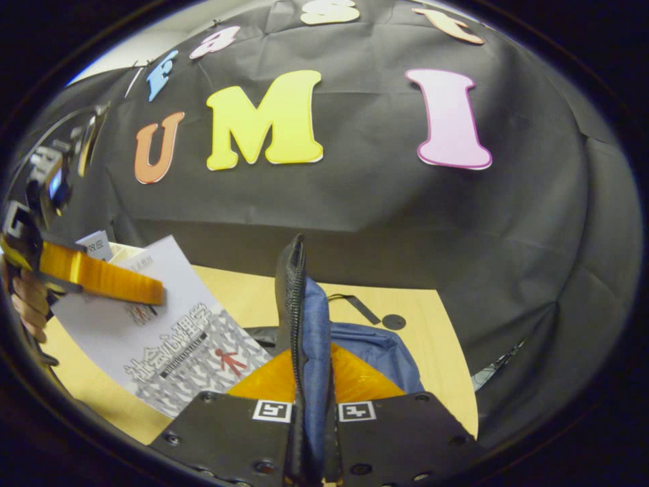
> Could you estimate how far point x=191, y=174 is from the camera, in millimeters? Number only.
550
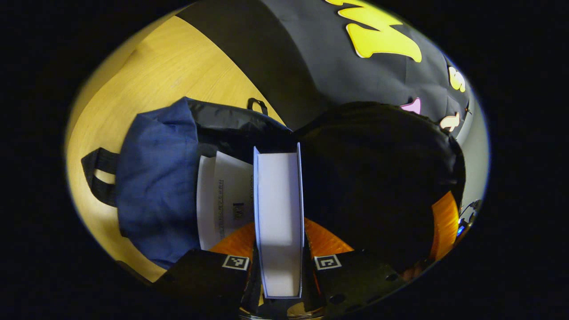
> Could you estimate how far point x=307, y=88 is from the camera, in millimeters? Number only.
416
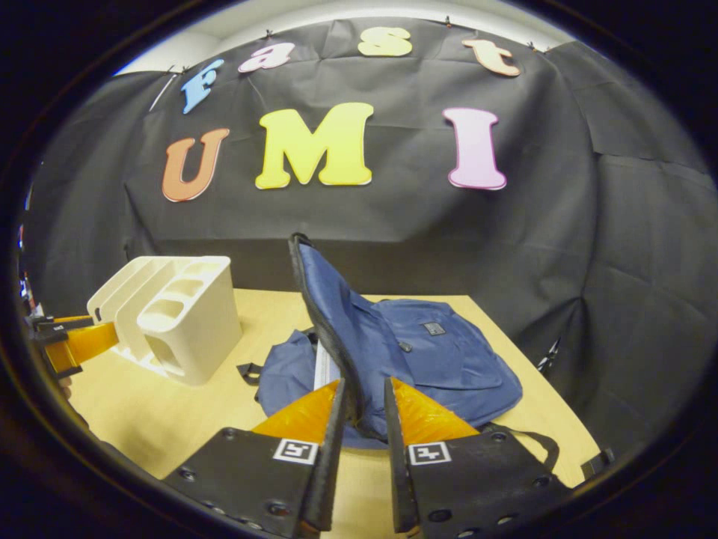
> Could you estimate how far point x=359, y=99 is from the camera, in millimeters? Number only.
546
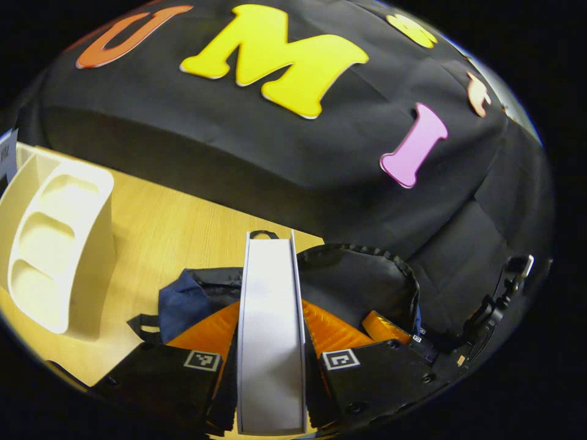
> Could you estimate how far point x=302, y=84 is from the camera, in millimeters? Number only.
340
